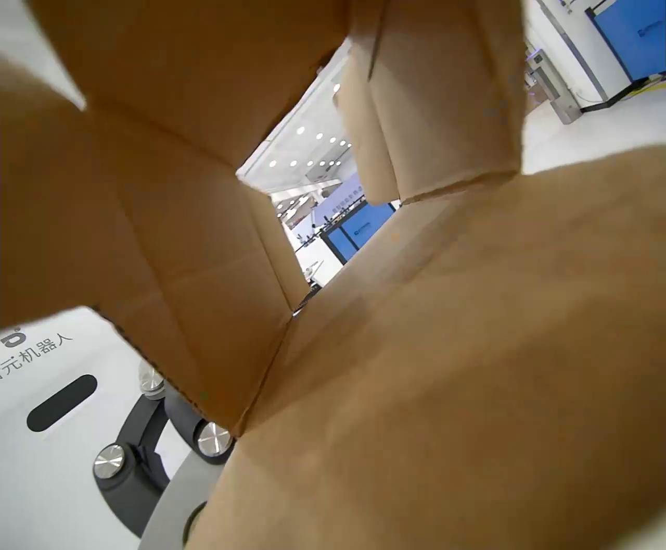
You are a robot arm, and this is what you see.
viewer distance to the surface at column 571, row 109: 2.7 metres
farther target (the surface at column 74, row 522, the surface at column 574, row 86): The surface at column 574, row 86
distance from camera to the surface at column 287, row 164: 4.6 metres
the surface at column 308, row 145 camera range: 4.6 metres
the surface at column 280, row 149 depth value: 4.6 metres
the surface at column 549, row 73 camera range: 2.7 metres
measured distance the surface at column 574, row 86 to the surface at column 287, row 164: 4.2 metres
